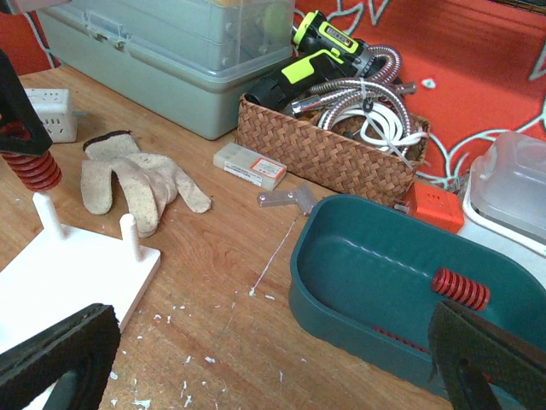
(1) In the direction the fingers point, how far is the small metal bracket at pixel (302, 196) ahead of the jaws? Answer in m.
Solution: About 0.331m.
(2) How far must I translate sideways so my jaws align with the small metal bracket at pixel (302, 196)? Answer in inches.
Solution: 1.4in right.
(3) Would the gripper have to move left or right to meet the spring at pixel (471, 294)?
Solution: Right.
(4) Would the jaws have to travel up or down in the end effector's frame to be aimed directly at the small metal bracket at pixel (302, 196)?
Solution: Down.
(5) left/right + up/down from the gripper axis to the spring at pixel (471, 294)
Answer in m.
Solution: 0.214m right, 0.176m down.
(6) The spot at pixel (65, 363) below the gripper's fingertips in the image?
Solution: Yes.
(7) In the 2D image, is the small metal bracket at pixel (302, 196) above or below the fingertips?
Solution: Above.
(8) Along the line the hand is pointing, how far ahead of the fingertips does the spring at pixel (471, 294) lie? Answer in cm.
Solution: About 20.7cm.
